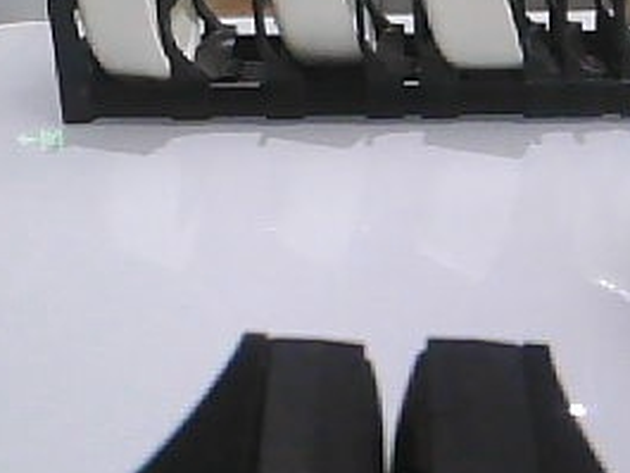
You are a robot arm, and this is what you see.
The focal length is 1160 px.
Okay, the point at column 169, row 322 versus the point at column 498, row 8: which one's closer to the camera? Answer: The point at column 169, row 322.
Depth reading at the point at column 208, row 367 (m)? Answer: About 0.473 m.
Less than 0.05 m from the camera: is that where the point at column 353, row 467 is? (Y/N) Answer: N.
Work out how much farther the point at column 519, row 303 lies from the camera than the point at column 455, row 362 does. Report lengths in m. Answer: About 0.395 m.
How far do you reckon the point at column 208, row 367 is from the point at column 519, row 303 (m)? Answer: About 0.137 m.
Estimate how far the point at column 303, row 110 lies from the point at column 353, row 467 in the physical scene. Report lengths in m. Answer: About 0.618 m.
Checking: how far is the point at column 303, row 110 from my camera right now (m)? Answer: About 0.706 m.
